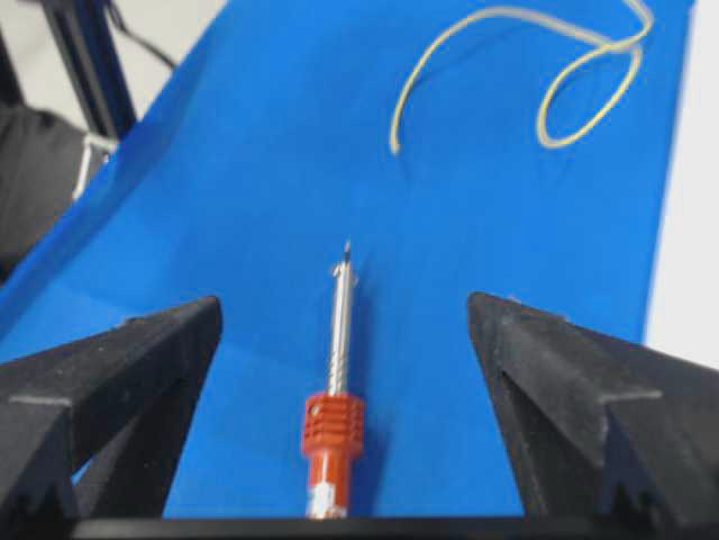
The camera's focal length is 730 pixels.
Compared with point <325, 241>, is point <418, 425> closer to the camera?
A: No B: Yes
B
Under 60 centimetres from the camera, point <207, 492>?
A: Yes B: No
A
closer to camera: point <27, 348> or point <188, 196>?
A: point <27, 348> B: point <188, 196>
A
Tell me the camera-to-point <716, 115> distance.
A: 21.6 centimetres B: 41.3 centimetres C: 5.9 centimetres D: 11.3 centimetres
B
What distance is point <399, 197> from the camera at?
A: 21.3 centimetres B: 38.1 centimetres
B
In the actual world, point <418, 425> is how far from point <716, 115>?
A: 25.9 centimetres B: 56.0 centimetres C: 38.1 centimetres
A
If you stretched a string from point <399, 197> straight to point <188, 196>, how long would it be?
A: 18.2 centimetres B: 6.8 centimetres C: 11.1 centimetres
C
